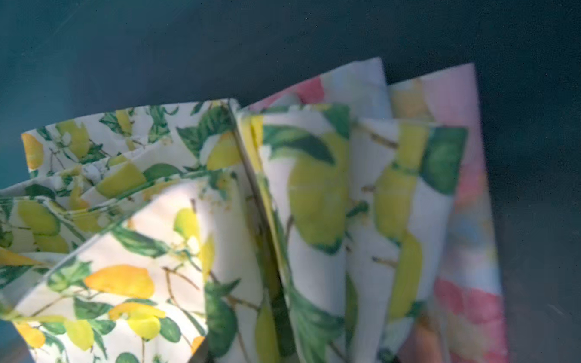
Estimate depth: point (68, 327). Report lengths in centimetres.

15

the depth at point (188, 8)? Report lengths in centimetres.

13

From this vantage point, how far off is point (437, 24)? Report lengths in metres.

0.09

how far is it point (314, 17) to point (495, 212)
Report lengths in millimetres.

89

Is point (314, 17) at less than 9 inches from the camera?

Yes.

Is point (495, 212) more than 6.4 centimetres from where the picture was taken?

Yes.

